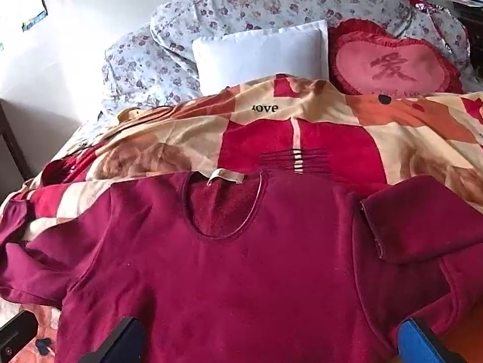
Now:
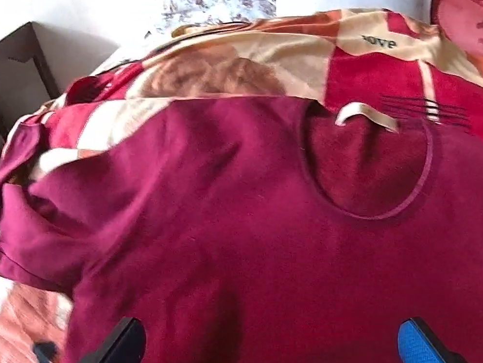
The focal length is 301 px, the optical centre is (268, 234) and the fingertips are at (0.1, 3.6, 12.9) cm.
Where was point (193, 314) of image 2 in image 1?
[129, 302]
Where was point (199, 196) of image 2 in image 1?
[131, 239]
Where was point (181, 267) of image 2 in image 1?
[123, 280]
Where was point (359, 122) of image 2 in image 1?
[217, 181]
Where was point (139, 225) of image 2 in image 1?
[99, 259]
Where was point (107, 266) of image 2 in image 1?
[81, 285]
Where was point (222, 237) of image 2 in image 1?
[144, 261]
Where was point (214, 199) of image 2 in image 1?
[139, 239]
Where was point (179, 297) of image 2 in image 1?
[121, 295]
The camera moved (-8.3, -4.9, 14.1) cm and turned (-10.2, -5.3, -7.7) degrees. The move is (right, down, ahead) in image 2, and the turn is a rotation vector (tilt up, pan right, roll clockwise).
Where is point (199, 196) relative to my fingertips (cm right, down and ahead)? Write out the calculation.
Match in image 1: (131, 239)
Lens distortion: too large to triangulate
Estimated depth ≈ 21.4 cm
Right of the camera = (x - centre x) · depth / focal length = (199 - 268) · 21.4 / 301 = -4.9 cm
Down from the camera = (y - centre y) · depth / focal length = (196 - 234) · 21.4 / 301 = -2.7 cm
From the fingertips = (right, down, depth) - fingertips = (-4.9, -2.7, 21.4) - (0.1, 3.6, 12.9) = (-5.0, -6.3, 8.5) cm
If I closed now, would that point be between the fingertips? no
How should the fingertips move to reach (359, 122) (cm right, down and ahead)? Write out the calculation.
Match in image 1: (217, 181)
Lens distortion: too large to triangulate
Estimated depth ≈ 20.4 cm
Right of the camera ≈ 6.8 cm
Down from the camera ≈ -8.3 cm
From the fingertips = (right, down, depth) - fingertips = (6.8, -8.3, 20.4) - (0.1, 3.6, 12.9) = (6.7, -11.9, 7.5) cm
If I closed now, would that point be between the fingertips? no
